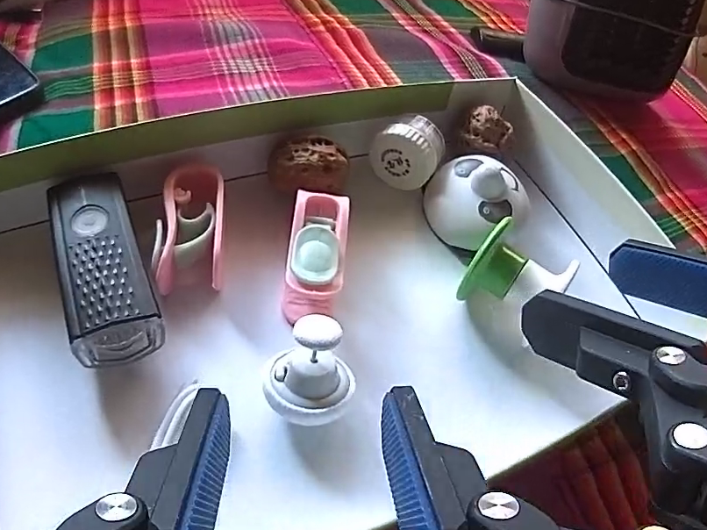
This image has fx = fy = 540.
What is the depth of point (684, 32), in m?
0.25
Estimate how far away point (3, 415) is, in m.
0.14
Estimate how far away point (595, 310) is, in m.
0.12
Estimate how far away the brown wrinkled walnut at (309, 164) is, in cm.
19.6
